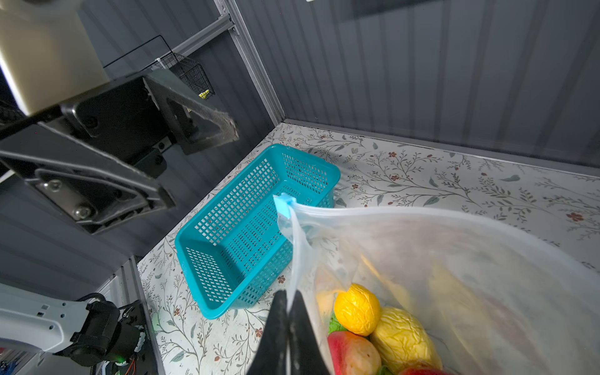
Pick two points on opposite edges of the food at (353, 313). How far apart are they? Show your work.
Real span: about 5.1 cm
Opposite edges: (344, 327), (370, 292)
Span in pixels = sqrt((370 - 344)^2 + (327 - 292)^2) = 44 px
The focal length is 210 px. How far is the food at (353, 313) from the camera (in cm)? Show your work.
Depth = focal length * real span / span in pixels = 210 * 5.1 / 44 = 24.3 cm
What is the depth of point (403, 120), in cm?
55.0
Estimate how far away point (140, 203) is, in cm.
11.3
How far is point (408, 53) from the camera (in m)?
0.437
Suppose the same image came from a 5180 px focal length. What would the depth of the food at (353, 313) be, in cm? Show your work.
Depth = focal length * real span / span in pixels = 5180 * 5.1 / 44 = 600.4 cm
